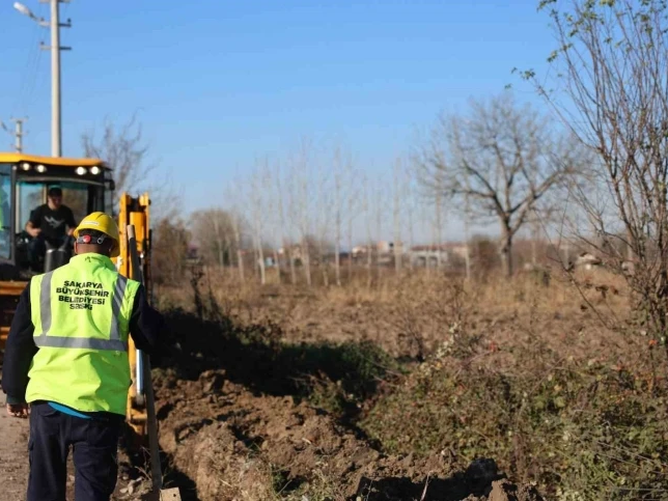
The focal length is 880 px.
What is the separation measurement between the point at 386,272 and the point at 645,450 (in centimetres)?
2497

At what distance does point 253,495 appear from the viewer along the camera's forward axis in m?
6.33

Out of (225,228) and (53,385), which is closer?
(53,385)

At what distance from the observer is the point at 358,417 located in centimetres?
1049

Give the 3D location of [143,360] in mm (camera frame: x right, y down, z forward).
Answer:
(-1449, 837, 6707)

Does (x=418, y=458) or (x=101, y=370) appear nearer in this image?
(x=101, y=370)

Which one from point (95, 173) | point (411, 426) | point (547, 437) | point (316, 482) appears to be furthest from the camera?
point (95, 173)

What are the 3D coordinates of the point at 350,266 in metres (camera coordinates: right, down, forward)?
(0.60, 0.58, 32.79)

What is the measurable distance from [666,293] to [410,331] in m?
4.72

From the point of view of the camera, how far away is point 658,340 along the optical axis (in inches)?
294

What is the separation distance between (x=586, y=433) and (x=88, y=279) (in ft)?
12.3

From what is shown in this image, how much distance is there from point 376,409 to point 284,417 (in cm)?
152

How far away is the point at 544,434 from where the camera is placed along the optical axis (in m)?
7.42

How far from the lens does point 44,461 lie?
4.76 m

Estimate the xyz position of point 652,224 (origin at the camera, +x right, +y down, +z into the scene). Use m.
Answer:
(2.79, -0.23, 7.77)

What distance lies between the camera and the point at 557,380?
7.86 meters

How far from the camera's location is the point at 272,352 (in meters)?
13.3

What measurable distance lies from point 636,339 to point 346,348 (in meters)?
5.95

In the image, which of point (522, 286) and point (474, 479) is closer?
point (474, 479)

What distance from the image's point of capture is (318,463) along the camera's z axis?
21.2ft

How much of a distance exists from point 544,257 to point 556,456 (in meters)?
2.37

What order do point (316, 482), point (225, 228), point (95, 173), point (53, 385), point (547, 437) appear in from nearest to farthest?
point (53, 385), point (316, 482), point (547, 437), point (95, 173), point (225, 228)

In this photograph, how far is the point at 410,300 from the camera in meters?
14.9
